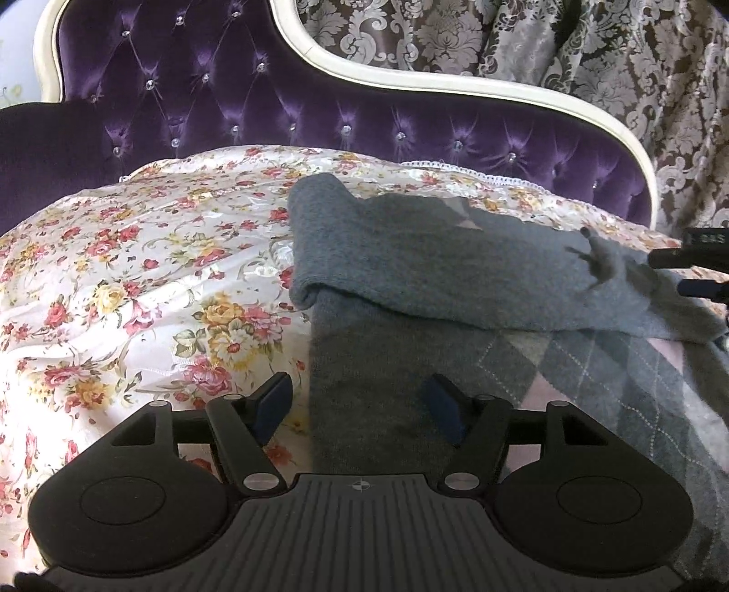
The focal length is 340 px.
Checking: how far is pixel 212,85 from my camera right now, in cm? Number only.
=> 43.7
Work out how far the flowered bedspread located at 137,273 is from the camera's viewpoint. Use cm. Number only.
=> 19.6
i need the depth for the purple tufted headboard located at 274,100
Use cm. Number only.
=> 47.5
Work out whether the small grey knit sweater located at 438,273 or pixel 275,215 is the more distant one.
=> pixel 275,215
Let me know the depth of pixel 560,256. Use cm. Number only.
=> 26.6
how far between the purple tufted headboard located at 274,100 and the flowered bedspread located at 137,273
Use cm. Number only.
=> 42.0
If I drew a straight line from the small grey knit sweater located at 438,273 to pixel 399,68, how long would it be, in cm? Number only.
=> 49.9
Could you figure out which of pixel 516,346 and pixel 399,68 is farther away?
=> pixel 399,68
